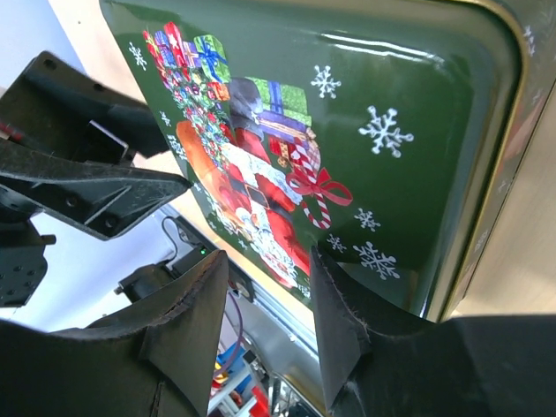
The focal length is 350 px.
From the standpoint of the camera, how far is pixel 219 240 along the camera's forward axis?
54.2 cm

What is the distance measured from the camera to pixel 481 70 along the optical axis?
6.3 centimetres

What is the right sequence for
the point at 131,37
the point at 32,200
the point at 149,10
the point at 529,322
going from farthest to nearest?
the point at 32,200 > the point at 131,37 > the point at 149,10 > the point at 529,322

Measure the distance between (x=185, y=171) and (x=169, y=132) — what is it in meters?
0.030

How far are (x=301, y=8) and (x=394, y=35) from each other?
0.99 inches

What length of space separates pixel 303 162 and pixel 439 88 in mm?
52

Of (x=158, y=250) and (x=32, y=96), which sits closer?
(x=32, y=96)

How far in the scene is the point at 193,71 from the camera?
0.414 feet

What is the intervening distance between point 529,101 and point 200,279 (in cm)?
9.8

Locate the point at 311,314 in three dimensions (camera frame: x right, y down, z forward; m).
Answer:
(0.039, 0.126, 0.414)

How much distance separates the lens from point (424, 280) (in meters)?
0.106

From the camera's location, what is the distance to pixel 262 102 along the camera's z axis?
0.355 feet

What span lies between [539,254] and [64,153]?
11.05 inches

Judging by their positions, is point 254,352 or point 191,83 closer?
point 191,83

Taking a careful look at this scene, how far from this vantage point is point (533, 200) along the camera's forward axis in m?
0.127

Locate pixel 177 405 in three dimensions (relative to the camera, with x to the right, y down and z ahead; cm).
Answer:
(-2.2, 4.2, 7.4)

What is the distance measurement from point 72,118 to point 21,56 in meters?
0.374

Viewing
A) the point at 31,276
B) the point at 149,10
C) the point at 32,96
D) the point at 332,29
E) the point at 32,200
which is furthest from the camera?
the point at 31,276

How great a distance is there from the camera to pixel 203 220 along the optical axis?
1.764ft

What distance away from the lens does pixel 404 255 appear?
0.345 feet

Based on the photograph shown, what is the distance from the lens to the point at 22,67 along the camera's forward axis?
51.2 cm

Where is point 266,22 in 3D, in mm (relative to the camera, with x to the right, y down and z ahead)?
(-3, -47, 88)

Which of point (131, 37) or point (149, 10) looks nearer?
point (149, 10)
